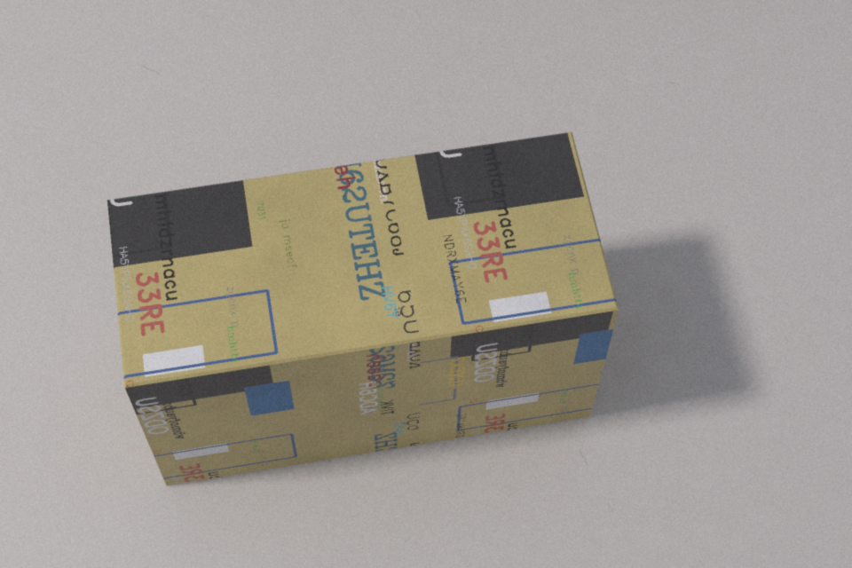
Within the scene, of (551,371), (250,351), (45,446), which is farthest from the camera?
(45,446)

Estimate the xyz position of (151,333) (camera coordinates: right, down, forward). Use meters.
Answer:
(-0.086, 0.015, 0.472)

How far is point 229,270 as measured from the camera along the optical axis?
0.483m

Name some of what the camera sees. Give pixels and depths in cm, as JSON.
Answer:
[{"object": "box", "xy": [361, 306], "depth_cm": 47.7}]

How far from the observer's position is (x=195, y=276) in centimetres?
48.2

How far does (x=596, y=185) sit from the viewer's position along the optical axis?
23.77 inches

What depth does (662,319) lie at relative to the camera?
0.576 m

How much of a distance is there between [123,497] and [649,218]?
22.8cm

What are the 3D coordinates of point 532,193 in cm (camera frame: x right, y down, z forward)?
(3.5, -3.0, 49.7)

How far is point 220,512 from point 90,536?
0.046 meters

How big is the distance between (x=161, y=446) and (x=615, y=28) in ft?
0.878

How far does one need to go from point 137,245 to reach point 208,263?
0.024 metres

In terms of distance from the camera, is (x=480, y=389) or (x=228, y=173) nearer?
(x=480, y=389)

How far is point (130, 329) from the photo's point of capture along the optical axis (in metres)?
0.473

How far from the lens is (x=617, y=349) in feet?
1.872

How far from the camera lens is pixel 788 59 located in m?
0.633

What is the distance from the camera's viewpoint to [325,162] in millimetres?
607

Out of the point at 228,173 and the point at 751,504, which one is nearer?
the point at 751,504
